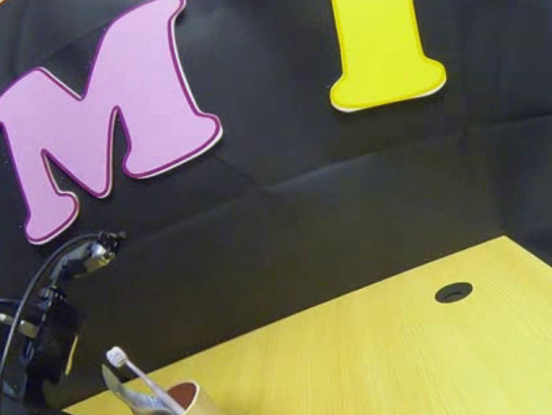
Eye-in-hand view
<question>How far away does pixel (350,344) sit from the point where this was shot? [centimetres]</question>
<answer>approx. 50.0 cm</answer>
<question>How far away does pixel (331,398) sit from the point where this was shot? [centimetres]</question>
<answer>approx. 40.4 cm</answer>
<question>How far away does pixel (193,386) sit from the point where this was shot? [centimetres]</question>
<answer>approx. 37.7 cm</answer>
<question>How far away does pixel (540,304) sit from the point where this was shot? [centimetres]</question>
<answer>approx. 39.8 cm</answer>
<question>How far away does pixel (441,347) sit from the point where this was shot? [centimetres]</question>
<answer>approx. 40.8 cm</answer>
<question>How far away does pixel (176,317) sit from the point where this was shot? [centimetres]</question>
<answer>approx. 68.0 cm</answer>
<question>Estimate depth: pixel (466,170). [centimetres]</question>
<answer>approx. 58.2 cm</answer>
